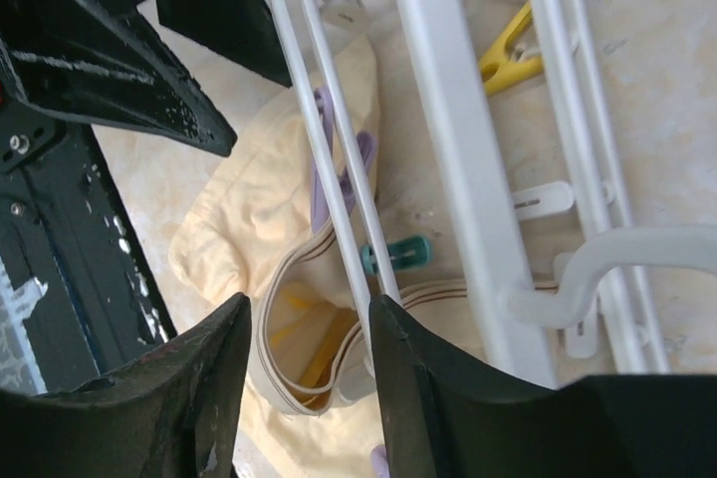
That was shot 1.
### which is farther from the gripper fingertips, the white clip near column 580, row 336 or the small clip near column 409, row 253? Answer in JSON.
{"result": "white clip"}

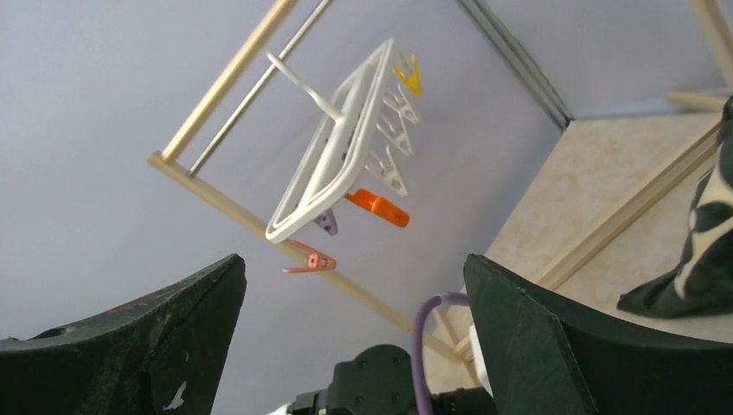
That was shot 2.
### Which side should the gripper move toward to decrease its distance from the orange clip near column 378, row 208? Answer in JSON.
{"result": "right"}

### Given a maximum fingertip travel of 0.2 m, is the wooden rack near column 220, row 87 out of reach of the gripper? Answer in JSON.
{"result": true}

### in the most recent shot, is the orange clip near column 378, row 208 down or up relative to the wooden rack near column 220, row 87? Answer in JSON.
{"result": "down"}

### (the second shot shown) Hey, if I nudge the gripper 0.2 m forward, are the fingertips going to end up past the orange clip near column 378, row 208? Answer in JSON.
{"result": true}

